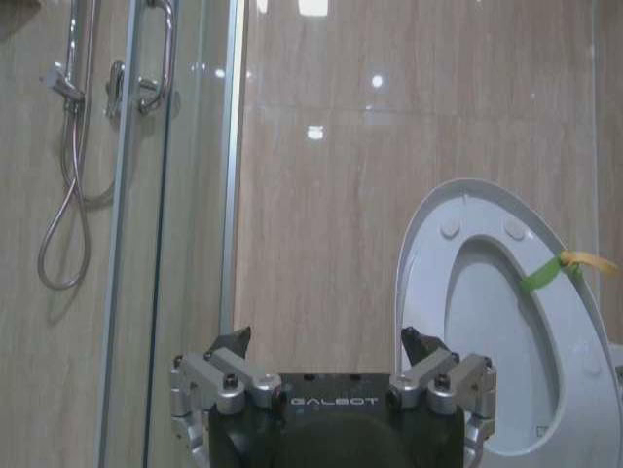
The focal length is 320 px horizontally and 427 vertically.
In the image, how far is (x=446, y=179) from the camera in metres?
0.935

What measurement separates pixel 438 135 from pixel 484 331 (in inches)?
19.13

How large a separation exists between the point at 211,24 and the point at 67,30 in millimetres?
511

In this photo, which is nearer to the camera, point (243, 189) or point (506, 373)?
point (506, 373)

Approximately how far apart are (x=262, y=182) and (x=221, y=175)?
0.126 meters

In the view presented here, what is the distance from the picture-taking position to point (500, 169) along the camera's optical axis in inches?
36.76

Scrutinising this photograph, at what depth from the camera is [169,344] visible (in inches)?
24.97

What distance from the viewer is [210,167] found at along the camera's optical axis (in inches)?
32.58

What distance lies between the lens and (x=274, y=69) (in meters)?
0.977

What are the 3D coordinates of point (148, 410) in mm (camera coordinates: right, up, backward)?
(-283, -224, -545)

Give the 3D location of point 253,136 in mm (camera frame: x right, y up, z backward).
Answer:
(-180, 232, -967)

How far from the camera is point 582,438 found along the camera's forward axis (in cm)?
53.0

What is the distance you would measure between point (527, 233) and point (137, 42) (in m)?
0.765

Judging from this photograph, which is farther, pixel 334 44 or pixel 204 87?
pixel 334 44

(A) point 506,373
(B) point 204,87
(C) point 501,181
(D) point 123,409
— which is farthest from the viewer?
(C) point 501,181

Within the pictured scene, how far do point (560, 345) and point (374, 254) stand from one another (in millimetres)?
468

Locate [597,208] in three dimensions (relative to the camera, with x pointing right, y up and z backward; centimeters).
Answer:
(84.3, 6.6, -91.8)

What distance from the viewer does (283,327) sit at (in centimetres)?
92.3

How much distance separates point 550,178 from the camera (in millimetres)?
928

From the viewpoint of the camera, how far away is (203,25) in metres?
0.788

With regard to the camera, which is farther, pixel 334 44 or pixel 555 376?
pixel 334 44

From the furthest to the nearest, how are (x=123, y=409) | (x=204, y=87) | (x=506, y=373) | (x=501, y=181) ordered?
(x=501, y=181) > (x=204, y=87) > (x=506, y=373) > (x=123, y=409)

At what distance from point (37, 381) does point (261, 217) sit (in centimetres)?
71.6
